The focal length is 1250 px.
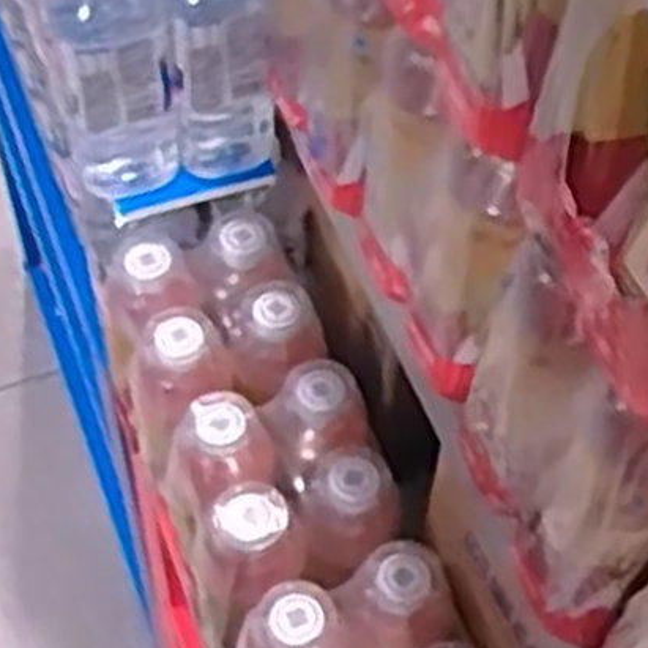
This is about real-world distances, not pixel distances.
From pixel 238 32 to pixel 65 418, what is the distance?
128.9 cm

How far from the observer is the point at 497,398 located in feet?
1.847

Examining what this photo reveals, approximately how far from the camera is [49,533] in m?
1.845

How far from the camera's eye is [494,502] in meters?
0.603

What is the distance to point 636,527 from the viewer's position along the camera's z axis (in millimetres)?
473

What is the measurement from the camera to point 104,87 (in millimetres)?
759

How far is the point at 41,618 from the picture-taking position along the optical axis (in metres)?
1.763

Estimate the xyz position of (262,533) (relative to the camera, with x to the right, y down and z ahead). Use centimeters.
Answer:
(-3.5, 12.2, 73.7)

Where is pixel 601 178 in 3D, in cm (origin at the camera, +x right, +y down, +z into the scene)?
(9.2, -4.8, 40.9)

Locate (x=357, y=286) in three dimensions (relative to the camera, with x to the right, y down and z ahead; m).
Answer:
(0.024, -0.027, 0.873)

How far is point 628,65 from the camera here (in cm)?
37.3

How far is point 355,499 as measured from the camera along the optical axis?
2.451ft

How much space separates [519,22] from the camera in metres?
0.436

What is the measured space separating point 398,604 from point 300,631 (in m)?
0.058

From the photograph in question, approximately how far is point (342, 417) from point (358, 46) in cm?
25.5
